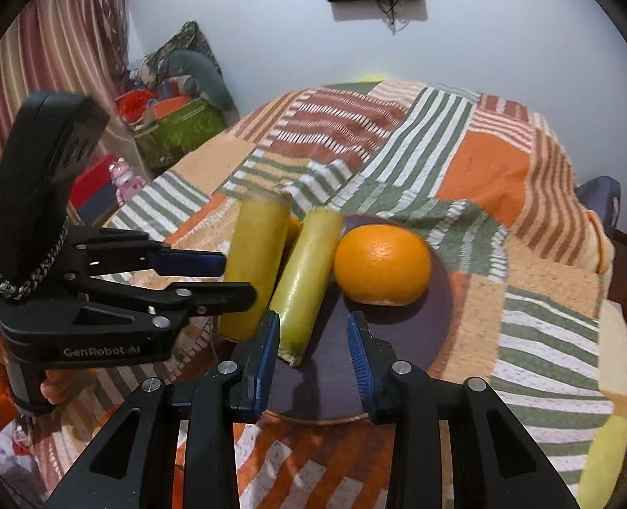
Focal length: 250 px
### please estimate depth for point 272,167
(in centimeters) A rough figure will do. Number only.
36

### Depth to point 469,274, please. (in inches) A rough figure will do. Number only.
7

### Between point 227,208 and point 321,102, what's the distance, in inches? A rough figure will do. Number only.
10

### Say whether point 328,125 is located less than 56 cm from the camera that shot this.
yep

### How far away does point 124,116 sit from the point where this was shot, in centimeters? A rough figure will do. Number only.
110

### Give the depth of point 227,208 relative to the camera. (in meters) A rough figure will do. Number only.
0.34

